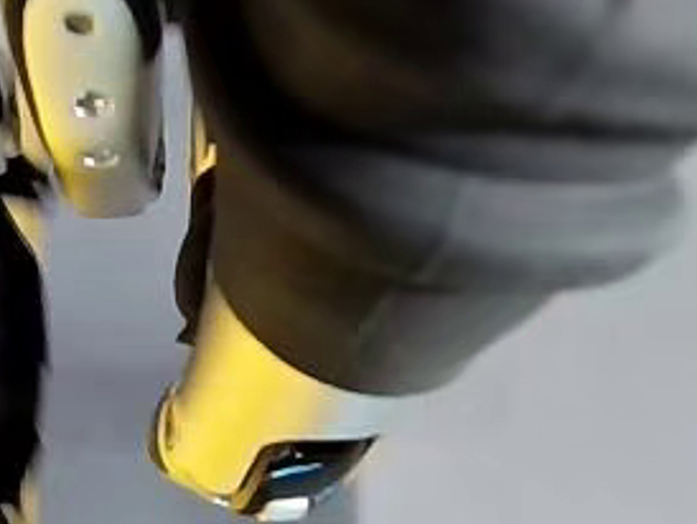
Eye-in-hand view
How far is point <286, 349> from where the picture was taken (centimetres)?

around 8.9 cm

Determine whether point <263, 370> is located at a distance greater than 7.3 cm from the camera. True or false?

true

How far away from the viewer does point <619, 189> sit (centimetres)?

around 7.3 cm

